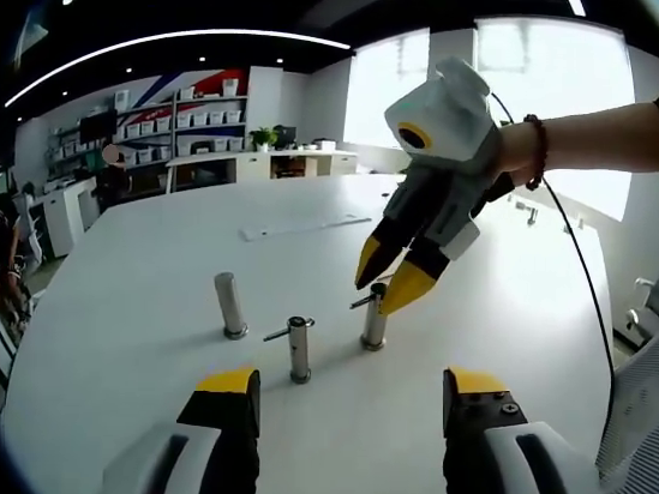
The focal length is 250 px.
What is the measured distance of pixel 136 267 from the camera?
33.1cm

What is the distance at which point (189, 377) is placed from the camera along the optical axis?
0.18m

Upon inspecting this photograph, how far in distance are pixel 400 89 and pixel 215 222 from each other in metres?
3.63

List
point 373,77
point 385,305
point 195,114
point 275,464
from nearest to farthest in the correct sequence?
point 275,464
point 385,305
point 373,77
point 195,114

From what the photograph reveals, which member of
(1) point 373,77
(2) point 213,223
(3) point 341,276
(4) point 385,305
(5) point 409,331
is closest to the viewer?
(4) point 385,305

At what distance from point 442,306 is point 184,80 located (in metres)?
5.83

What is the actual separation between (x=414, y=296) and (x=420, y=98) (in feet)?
0.48

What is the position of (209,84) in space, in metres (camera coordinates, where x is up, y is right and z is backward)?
(3.376, -2.524, -4.032)

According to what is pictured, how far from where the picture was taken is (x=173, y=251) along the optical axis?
15.54 inches

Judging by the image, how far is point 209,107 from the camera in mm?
4175

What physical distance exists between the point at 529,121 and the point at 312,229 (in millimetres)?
425

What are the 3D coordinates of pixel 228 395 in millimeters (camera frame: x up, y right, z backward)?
(-54, -39, -77)

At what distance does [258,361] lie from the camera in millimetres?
206

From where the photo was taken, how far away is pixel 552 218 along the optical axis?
3.256 feet

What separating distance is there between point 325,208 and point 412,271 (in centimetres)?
50.7

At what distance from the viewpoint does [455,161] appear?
0.16 meters

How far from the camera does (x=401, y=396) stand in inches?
6.94

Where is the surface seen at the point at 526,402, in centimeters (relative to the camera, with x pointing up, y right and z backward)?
(-14.2, 18.0, -14.7)

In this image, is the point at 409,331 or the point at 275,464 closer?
the point at 275,464

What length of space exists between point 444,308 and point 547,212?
1.53 m

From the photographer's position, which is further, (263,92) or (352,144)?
(263,92)

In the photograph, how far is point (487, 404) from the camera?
2.57 inches

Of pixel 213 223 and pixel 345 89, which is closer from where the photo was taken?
pixel 213 223
